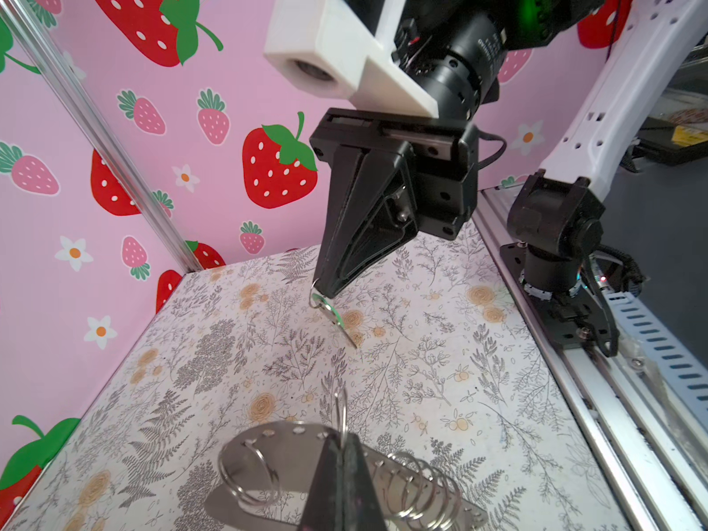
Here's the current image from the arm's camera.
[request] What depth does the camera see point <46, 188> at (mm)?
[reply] 527 mm or so.
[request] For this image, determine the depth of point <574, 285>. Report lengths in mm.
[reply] Estimated at 402 mm.
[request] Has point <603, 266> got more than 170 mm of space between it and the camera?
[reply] Yes.
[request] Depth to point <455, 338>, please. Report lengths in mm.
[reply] 410 mm from the camera.
